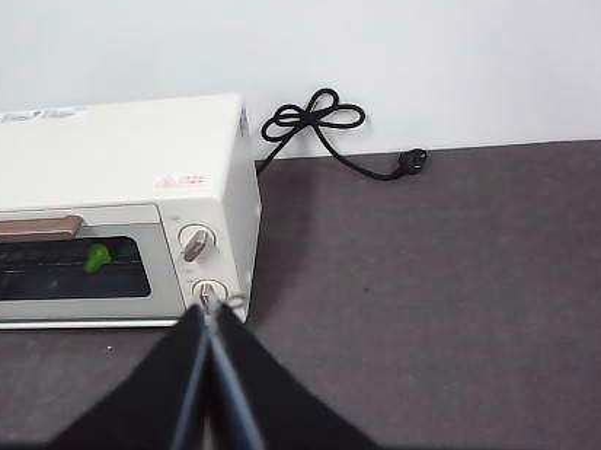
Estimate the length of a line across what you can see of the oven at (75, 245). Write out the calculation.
True size ~ 26.3 cm
Edges: (65, 108), (82, 326)
Size in pixels = sqrt((82 - 65)**2 + (326 - 108)**2) = 219 px
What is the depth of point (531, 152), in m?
0.945
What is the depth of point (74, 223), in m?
0.642
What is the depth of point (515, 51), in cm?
88.8
